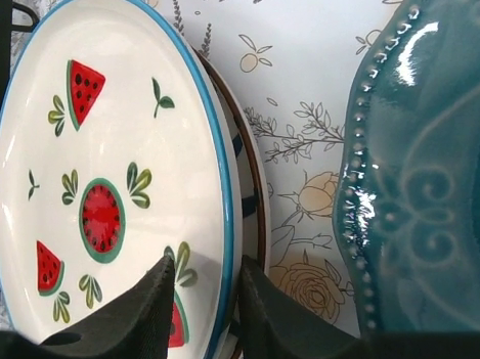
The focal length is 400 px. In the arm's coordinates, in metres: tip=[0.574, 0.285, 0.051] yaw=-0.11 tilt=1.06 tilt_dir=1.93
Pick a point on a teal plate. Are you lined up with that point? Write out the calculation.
Teal plate: pixel (454, 168)
Spot straight below the gripper: (214, 263)
Offset right in the picture ≈ 0.078 m
Offset up in the picture ≈ 0.032 m
Picture right, in the arm's axes = (cos(yaw), sin(yaw)) = (cos(-0.11), sin(-0.11)) = (0.994, -0.110)
Picture up, in the arm's axes = (-sin(yaw), cos(yaw)) = (0.110, 0.994)
Move = offset right * picture right + offset up * picture up = 0.078 * (0.994, -0.110) + 0.032 * (0.110, 0.994) = (0.081, 0.023) m
Target = tip + move = (0.574, 0.285) + (0.081, 0.023) = (0.655, 0.308) m
Length of the move = sqrt(0.081^2 + 0.023^2) = 0.084 m
Lined up (within 0.02 m)? 0.084 >= 0.02, so no
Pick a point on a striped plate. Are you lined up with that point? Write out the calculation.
Striped plate: pixel (252, 209)
Spot straight below the gripper: (214, 263)
Offset right in the picture ≈ 0.016 m
Offset up in the picture ≈ 0.021 m
Picture right, in the arm's axes = (cos(yaw), sin(yaw)) = (cos(-0.11), sin(-0.11)) = (0.994, -0.110)
Picture up, in the arm's axes = (-sin(yaw), cos(yaw)) = (0.110, 0.994)
Move = offset right * picture right + offset up * picture up = 0.016 * (0.994, -0.110) + 0.021 * (0.110, 0.994) = (0.018, 0.019) m
Target = tip + move = (0.574, 0.285) + (0.018, 0.019) = (0.592, 0.304) m
Length of the move = sqrt(0.018^2 + 0.019^2) = 0.026 m
Lined up (within 0.02 m)? 0.026 >= 0.02, so no
